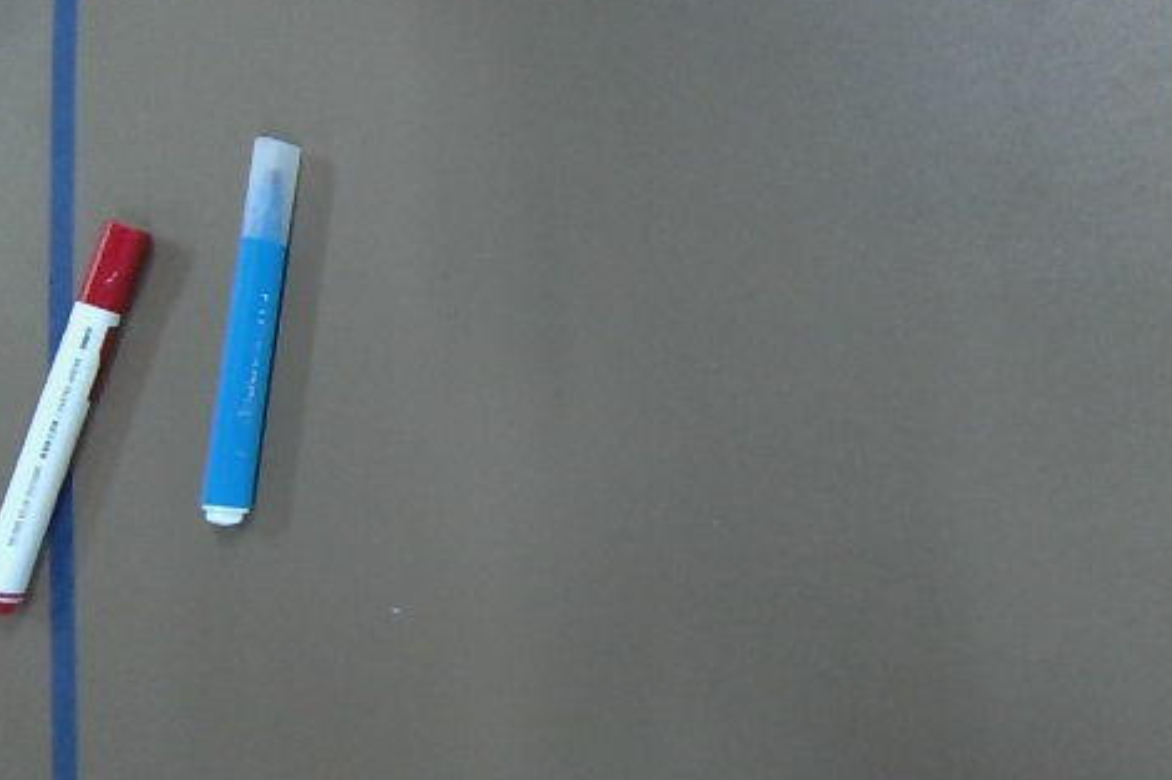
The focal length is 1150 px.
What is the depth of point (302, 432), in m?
0.396
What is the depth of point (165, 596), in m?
0.400
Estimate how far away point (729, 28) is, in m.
0.383
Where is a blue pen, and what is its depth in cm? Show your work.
Position in the image: (273, 168)
Edges: (224, 525), (277, 140)
Span in pixels = √((277 - 224)² + (525 - 140)²) = 389 px
Real span ≈ 13.4 cm
Depth = focal length · real span / span in pixels = 1150 · 13.4 / 389 = 39.6 cm
